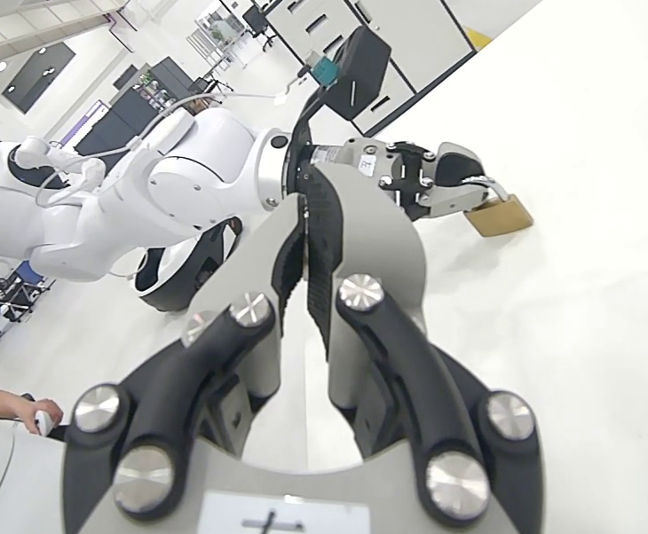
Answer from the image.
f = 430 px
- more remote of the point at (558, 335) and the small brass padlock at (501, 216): The small brass padlock at (501, 216)
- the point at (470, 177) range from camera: 34.9 cm
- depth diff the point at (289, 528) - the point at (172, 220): -36.6 cm
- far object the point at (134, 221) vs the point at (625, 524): The point at (134, 221)
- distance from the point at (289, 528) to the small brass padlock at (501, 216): 34.0 cm
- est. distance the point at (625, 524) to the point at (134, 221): 44.5 cm
